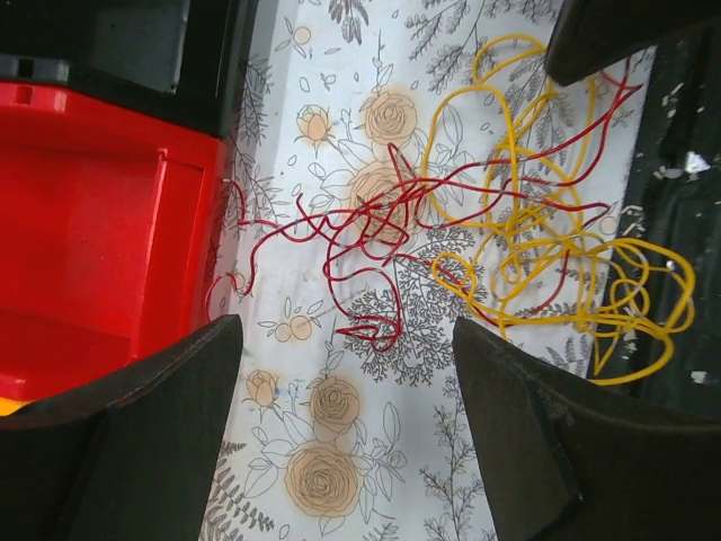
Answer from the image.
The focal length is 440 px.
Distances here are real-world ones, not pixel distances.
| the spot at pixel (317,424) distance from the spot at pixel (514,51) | 209 mm |
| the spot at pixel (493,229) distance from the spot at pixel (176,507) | 174 mm |
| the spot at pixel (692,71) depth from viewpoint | 201 mm |
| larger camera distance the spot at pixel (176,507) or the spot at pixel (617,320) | the spot at pixel (617,320) |
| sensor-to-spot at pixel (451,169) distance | 215 mm |
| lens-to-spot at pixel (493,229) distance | 212 mm |
